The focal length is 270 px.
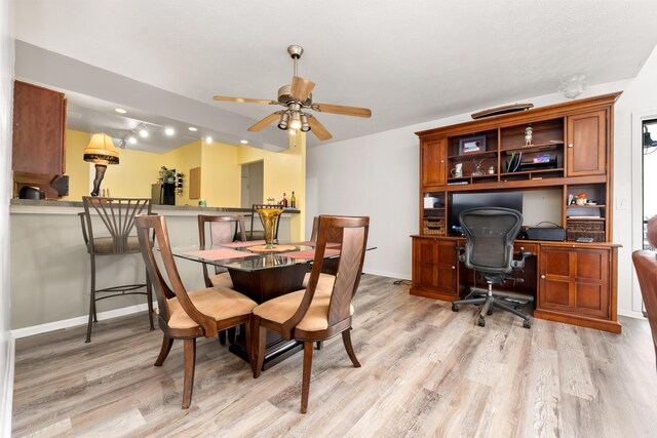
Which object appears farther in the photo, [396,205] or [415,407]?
[396,205]

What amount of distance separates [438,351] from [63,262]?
10.6 feet

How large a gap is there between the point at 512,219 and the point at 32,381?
376 centimetres

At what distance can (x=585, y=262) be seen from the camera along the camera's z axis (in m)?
2.58

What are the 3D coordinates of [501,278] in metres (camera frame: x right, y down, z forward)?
(1.74, 0.60, 2.76)

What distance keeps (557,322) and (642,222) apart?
1389mm

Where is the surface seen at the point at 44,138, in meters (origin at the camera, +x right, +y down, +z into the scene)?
(-2.40, -0.68, 2.31)

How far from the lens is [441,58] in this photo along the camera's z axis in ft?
8.30

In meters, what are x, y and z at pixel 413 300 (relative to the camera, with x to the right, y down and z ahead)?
(1.03, 0.99, 3.34)

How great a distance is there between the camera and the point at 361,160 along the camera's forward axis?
508 cm

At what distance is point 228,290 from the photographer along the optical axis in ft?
6.08

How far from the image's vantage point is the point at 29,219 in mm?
2225

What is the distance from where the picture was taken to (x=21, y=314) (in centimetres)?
219

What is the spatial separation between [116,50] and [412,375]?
11.6ft

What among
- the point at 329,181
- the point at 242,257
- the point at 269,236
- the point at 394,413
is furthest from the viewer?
the point at 329,181

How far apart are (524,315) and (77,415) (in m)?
3.26

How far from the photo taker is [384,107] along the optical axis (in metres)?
3.66

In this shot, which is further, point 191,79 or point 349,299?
point 191,79

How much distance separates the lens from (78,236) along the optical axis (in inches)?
97.3

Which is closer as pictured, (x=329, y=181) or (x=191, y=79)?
(x=191, y=79)

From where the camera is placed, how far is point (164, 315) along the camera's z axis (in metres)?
1.53

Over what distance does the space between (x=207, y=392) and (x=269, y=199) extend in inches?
146

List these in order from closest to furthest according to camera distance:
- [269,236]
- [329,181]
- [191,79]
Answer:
[269,236], [191,79], [329,181]
